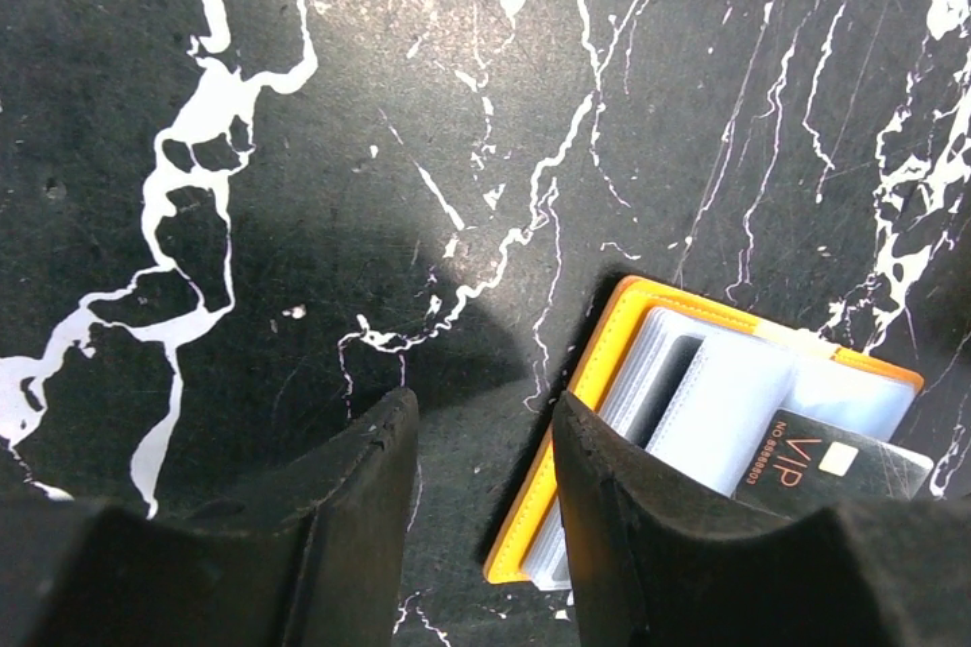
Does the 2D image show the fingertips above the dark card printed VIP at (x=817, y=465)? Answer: yes
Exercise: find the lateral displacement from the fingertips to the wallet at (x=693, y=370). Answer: 2 inches to the right
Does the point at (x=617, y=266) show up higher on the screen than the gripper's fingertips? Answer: yes
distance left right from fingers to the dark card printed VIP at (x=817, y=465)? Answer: 4 inches to the right
